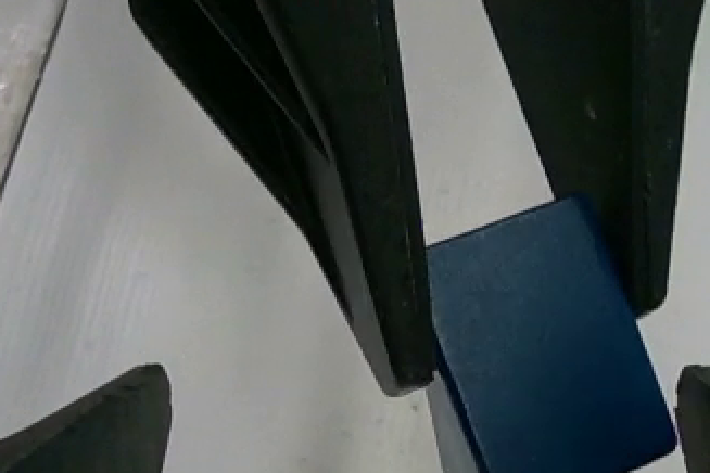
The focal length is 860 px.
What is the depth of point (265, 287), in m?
0.37
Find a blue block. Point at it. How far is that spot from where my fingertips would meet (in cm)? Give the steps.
Where the fingertips would meet: pixel (432, 366), depth ~ 14.9 cm
Blue block: pixel (546, 402), depth ~ 12.5 cm
Forward = object depth - fingertip depth = 12.5 - 14.9 = -2.4 cm
Right of the fingertips ~ 1.7 cm
Down from the fingertips ~ 0.2 cm
Total distance = sqrt(forward**2 + right**2 + down**2) = sqrt((-2.4)**2 + 1.7**2 + 0.2**2) = 2.9 cm
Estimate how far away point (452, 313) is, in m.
0.12
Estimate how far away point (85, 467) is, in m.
0.11
